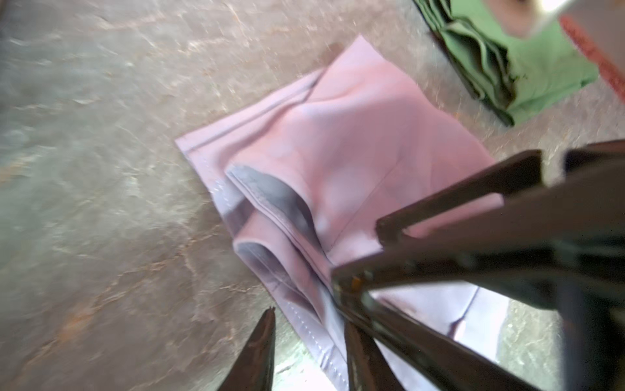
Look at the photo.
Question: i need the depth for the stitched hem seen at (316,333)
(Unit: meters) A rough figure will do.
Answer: 0.15

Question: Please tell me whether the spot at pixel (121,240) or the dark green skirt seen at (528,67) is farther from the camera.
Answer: dark green skirt seen at (528,67)

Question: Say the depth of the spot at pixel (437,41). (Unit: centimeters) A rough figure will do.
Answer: 29

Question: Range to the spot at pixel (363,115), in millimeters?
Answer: 166

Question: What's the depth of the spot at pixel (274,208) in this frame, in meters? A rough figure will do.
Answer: 0.13

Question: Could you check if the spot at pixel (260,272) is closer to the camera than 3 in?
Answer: No.

